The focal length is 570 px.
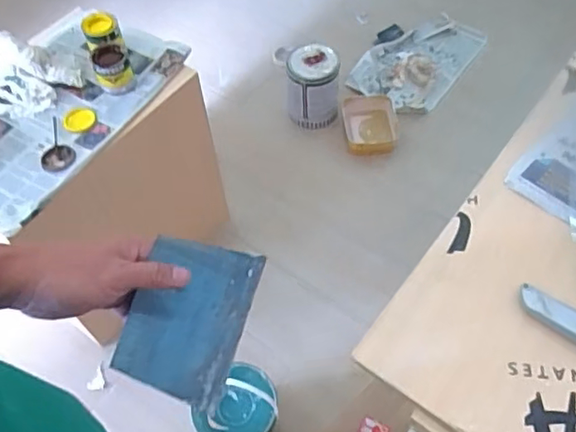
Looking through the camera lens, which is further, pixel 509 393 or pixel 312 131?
pixel 312 131

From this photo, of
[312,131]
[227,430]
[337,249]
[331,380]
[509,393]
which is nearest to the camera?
[509,393]

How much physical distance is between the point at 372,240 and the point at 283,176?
0.358 meters

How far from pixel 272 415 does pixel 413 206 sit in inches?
29.81

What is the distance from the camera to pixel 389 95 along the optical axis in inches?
72.16

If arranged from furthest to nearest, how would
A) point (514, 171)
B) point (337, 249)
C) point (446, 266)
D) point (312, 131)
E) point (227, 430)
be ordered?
point (312, 131), point (337, 249), point (227, 430), point (514, 171), point (446, 266)

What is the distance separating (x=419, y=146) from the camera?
173.8cm

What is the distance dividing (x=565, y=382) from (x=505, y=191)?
8.73 inches

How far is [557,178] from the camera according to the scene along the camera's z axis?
645mm

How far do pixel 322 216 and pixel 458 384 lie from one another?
44.76 inches

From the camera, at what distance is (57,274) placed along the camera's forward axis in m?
0.440

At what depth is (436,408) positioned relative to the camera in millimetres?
513

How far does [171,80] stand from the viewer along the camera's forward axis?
1164mm

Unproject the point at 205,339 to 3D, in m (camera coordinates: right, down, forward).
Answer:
(-0.072, 0.109, 0.504)

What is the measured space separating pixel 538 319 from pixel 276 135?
4.423 feet

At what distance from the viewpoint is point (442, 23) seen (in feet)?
6.527

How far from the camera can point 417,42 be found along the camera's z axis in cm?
194.0

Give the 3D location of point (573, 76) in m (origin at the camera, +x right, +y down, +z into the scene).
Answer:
(0.379, -0.184, 0.741)

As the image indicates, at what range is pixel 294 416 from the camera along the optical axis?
1295 millimetres

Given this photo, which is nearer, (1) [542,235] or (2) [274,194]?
(1) [542,235]

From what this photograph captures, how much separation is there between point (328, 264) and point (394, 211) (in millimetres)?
256

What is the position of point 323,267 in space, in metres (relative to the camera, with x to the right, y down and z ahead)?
(0.097, 0.138, 1.528)

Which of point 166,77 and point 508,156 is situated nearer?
point 508,156
